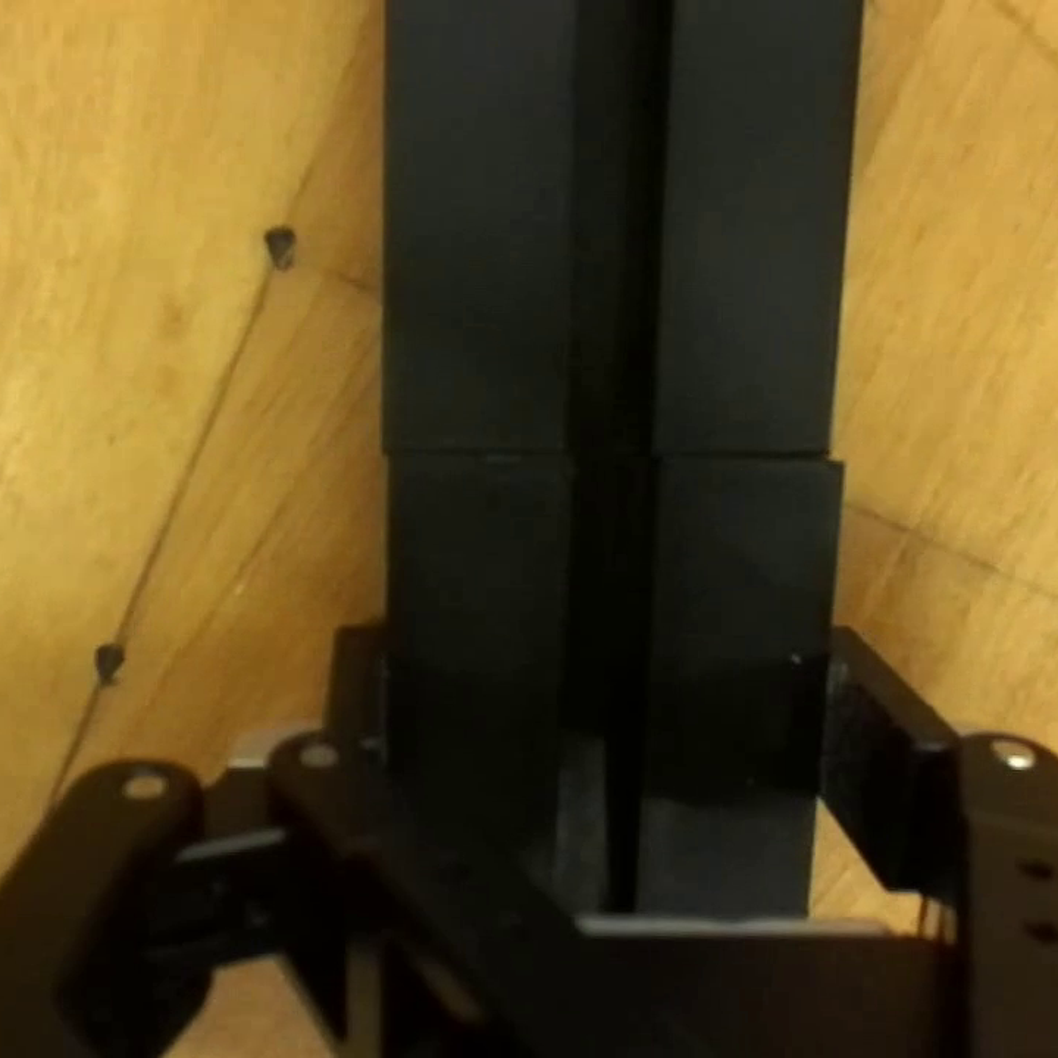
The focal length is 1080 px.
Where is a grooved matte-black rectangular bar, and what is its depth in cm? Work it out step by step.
Position in the image: (761, 105)
Edge pixels: (665, 222), (844, 231)
Span in pixels = √((844 − 665)² + (231 − 222)²) = 179 px
Physical span ≈ 2.4 cm
Depth = focal length × physical span / span in pixels = 1080 × 2.4 / 179 = 14.5 cm
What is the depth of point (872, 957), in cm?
9.3
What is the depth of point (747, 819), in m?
0.15
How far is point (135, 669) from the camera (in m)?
0.17
